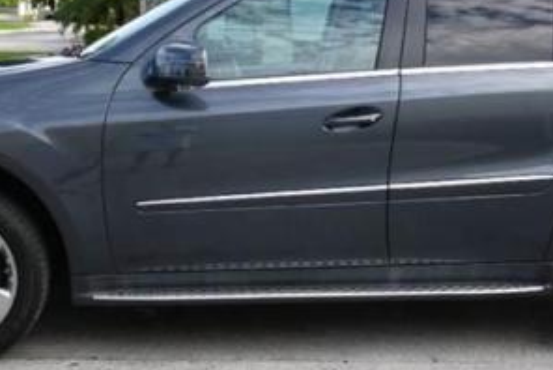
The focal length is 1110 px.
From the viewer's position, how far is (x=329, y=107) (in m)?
4.50

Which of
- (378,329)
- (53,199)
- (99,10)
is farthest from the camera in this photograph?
(99,10)

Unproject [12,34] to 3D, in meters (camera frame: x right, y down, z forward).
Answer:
(-12.37, -7.04, 52.13)

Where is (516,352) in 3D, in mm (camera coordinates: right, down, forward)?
(1069, 745, 4912)

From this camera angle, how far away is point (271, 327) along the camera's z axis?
5.20 meters

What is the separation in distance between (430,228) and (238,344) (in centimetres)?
103

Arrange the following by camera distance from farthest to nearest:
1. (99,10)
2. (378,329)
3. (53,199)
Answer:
(99,10), (378,329), (53,199)

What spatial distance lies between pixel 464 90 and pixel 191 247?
1.30 metres

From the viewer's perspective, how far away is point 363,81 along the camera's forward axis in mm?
4560

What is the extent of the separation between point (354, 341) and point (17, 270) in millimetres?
1547

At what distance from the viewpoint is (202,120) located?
4441mm

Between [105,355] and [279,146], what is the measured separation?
1199 millimetres

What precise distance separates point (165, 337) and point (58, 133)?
1.16m

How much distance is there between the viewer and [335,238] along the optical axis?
15.0ft

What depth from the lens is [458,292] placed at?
15.3 feet

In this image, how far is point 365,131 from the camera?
14.8 feet

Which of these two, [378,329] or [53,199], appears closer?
[53,199]

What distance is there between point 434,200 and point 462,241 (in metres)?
0.23

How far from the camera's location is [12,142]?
4.37 meters

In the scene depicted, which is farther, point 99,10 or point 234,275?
point 99,10

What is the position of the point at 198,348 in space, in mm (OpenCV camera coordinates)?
(-342, 721, 4889)

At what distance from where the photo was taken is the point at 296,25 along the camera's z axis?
4.64 meters

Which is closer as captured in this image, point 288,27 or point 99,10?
point 288,27
